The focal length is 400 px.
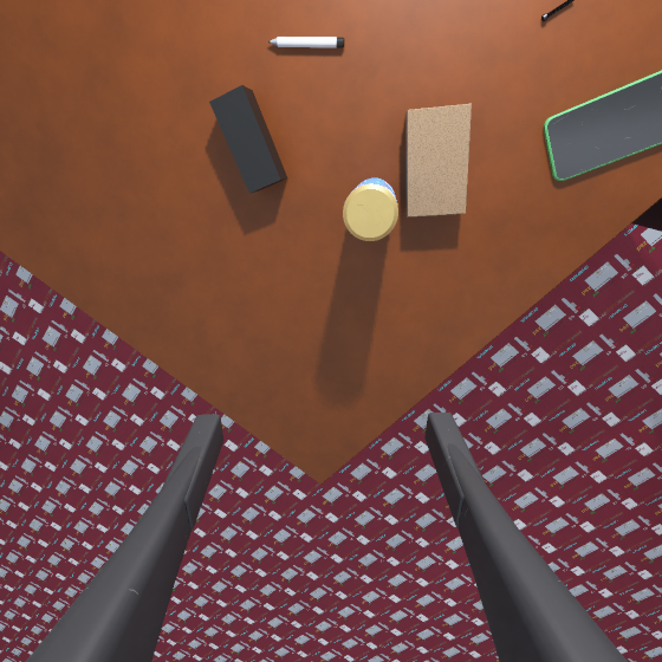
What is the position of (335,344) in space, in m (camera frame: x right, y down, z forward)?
(0.006, 0.020, 0.584)

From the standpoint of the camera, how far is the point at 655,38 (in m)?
0.402

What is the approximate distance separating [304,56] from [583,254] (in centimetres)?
40.8

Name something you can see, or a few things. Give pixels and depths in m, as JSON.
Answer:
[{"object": "box", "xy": [436, 160], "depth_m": 0.442}, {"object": "bolt", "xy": [556, 10], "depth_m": 0.399}, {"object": "pen", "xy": [307, 41], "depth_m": 0.432}, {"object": "phone", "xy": [605, 128], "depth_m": 0.430}, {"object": "block", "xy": [248, 138], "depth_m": 0.452}, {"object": "can", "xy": [370, 209], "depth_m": 0.374}]

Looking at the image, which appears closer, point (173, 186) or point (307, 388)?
point (173, 186)

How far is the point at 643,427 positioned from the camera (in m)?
1.235

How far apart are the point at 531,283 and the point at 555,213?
3.47 inches

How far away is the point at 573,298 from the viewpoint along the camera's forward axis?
1.105 metres

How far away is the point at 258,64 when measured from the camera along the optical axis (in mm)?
454

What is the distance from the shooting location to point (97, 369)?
141.0 centimetres

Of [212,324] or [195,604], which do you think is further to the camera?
[195,604]

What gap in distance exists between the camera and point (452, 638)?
69.28 inches

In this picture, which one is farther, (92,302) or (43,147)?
(92,302)

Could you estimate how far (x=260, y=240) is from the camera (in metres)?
0.536

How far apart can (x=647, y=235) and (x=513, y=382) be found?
0.519 m

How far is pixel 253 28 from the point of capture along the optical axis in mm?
441

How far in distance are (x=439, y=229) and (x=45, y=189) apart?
1.758 ft

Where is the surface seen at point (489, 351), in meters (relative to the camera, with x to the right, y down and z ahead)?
(0.482, 0.063, 1.199)
